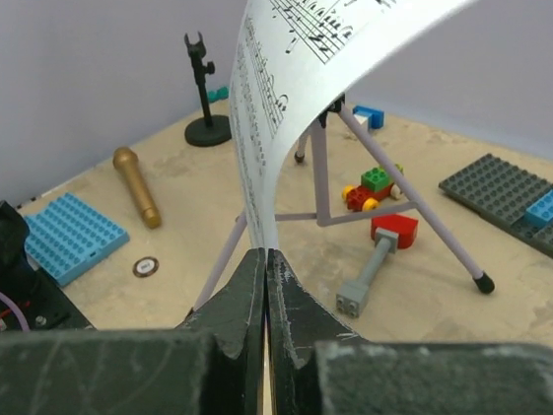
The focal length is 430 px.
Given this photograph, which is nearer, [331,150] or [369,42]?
[369,42]

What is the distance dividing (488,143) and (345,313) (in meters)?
0.474

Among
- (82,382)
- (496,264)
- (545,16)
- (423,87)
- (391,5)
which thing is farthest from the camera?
(423,87)

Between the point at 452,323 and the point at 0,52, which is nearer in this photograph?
the point at 452,323

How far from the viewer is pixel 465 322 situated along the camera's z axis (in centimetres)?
52.2

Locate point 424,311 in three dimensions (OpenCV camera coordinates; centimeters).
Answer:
(18.5, 13.1, 54.0)

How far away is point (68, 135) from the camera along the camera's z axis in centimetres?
88.1

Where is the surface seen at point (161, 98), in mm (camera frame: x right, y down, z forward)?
(-275, -260, 1009)

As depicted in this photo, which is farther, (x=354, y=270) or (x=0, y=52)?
(x=0, y=52)

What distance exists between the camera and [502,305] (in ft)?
1.753

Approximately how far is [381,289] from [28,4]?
756 millimetres

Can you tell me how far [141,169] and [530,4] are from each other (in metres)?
0.742

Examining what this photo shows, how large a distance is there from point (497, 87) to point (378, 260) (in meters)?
0.433

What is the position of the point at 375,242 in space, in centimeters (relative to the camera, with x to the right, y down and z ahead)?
(14.2, 5.0, 62.2)

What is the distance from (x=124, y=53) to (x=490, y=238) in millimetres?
784

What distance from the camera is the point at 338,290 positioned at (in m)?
0.539

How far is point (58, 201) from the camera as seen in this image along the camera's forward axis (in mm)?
770

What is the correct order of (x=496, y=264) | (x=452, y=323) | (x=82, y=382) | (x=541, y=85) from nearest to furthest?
(x=82, y=382) < (x=452, y=323) < (x=496, y=264) < (x=541, y=85)

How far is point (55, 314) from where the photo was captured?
58.2cm

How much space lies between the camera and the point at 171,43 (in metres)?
0.973

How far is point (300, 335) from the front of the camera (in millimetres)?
75

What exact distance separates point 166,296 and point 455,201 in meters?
0.471

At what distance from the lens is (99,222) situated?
71.0 centimetres
